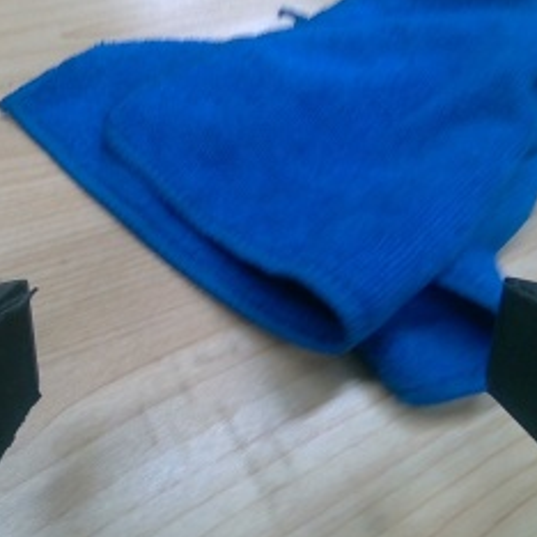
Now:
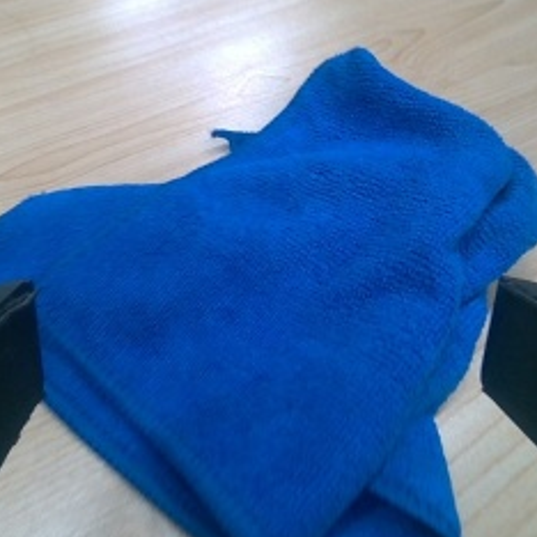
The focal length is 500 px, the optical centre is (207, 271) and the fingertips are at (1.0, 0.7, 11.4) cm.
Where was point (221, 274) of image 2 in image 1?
[295, 108]
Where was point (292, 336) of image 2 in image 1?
[362, 165]
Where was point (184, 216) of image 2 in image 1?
[257, 59]
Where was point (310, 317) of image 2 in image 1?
[380, 151]
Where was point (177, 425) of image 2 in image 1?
[247, 233]
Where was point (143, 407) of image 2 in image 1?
[212, 220]
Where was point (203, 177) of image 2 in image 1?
[274, 36]
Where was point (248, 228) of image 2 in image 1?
[323, 73]
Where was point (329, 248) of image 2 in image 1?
[404, 90]
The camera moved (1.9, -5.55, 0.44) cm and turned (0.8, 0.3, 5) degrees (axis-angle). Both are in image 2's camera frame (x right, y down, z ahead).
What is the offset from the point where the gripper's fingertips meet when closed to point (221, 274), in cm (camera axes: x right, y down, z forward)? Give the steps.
Same point in image 1: (295, 108)
Lens distortion: small
Corrected for the turn = (295, 108) rotated by (-0.8, -0.3, -5) degrees = (278, 109)
Shift in y = 109 - 274 = -165 px
Pixels from centre = 109 - 271 = -162 px
Depth = (focal length * move down - pixels from centre * move ahead) / shift = (500 * (-5.55) - (-162) * 0.44) / (-165) = (-2775 - (-71.28)) / (-165) = -2703.72 / (-165) = 16.4 cm
Right of the camera = (x - centre x) * depth / focal length = (221 - 207) * 16.4 / 500 = 0.5 cm
Down from the camera = (y - centre y) * depth / focal length = (274 - 271) * 16.4 / 500 = 0.1 cm
From the fingertips = (right, down, depth) - fingertips = (0.5, 0.1, 16.4) - (1.0, 0.7, 11.4) = (-0.5, -0.6, 5.0) cm
Between the fingers? no
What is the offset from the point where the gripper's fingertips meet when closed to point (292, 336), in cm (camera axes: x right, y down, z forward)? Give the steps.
Same point in image 1: (362, 165)
Lens distortion: small
Corrected for the turn = (362, 165) rotated by (-0.8, -0.3, -5) degrees = (349, 160)
Shift in y = 160 - 336 = -176 px
Pixels from centre = 160 - 271 = -111 px
Depth = (focal length * move down - pixels from centre * move ahead) / shift = (500 * (-5.55) - (-111) * 0.44) / (-176) = (-2775 - (-48.84)) / (-176) = -2726.16 / (-176) = 15.5 cm
Right of the camera = (x - centre x) * depth / focal length = (292 - 207) * 15.5 / 500 = 2.6 cm
Down from the camera = (y - centre y) * depth / focal length = (336 - 271) * 15.5 / 500 = 2.0 cm
From the fingertips = (right, down, depth) - fingertips = (2.6, 2.0, 15.5) - (1.0, 0.7, 11.4) = (1.6, 1.3, 4.1) cm
Between the fingers? no
